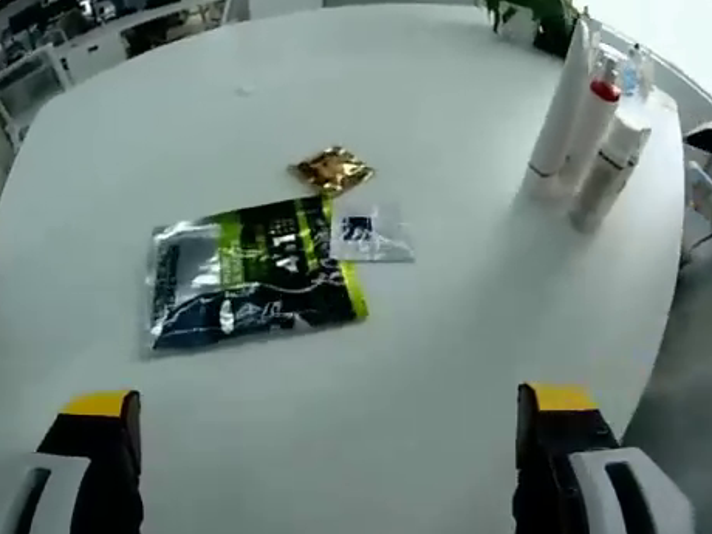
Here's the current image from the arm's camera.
* **shallower of the spot at pixel (414, 279) and the spot at pixel (245, 517):** The spot at pixel (245, 517).
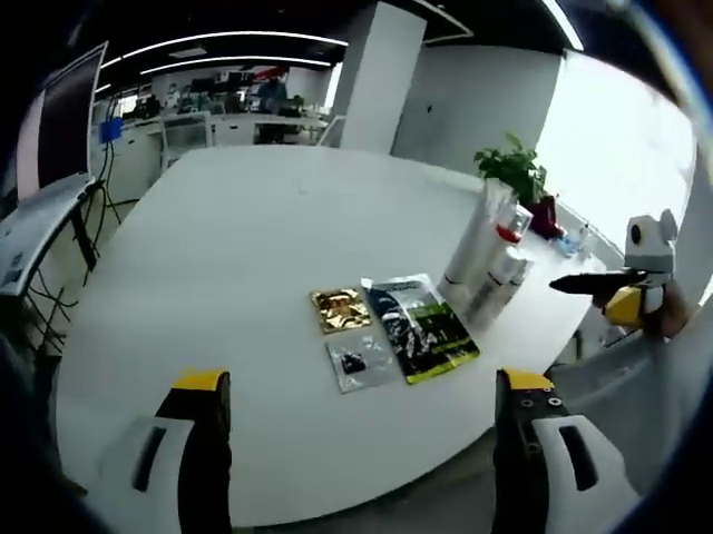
* **shallower of the spot at pixel (314, 224) and the spot at pixel (494, 385):** The spot at pixel (494, 385).
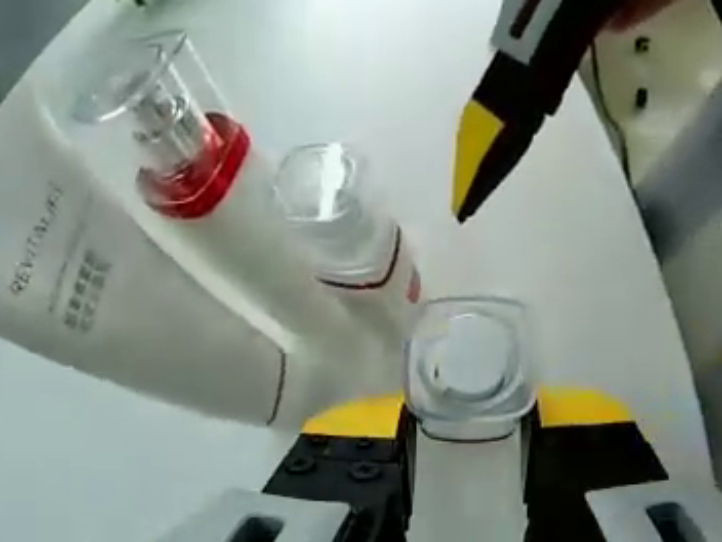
* **shallower of the spot at pixel (378, 426) and the spot at pixel (142, 467):** The spot at pixel (378, 426).
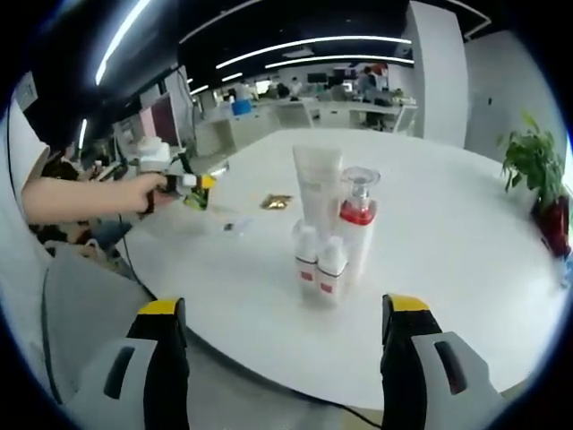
* **shallower of the spot at pixel (300, 375) and the spot at pixel (426, 286):** The spot at pixel (300, 375).
